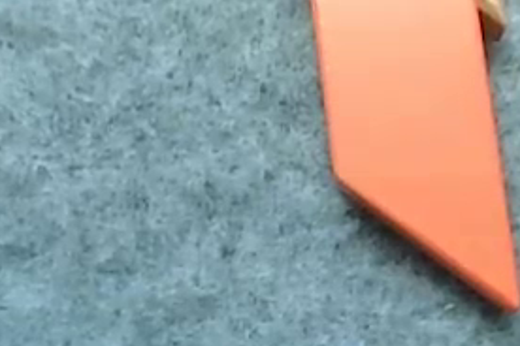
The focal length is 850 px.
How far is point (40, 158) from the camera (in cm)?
13.7
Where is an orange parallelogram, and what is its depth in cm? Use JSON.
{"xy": [407, 100], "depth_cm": 12.8}
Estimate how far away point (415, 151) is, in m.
0.128
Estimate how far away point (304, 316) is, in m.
0.135
